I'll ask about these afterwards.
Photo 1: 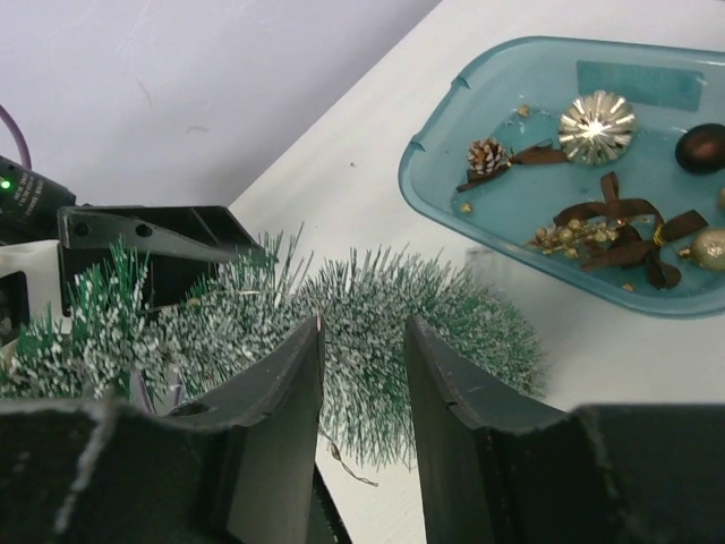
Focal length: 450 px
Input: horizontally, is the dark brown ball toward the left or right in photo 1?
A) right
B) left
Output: A
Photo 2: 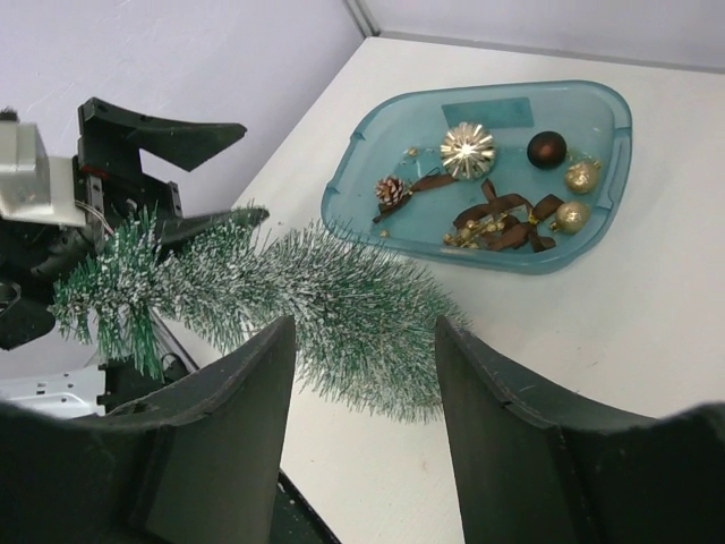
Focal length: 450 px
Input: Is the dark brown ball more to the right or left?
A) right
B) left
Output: A
